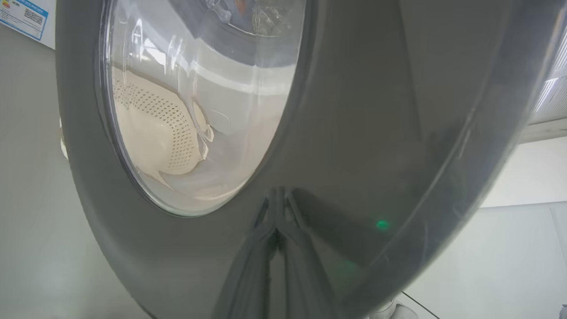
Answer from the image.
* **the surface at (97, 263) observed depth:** 17 in.
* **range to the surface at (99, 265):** 17 in.
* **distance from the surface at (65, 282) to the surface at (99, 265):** 2 in.
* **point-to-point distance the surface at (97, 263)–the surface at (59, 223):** 4 in.
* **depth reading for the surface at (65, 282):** 15 in.
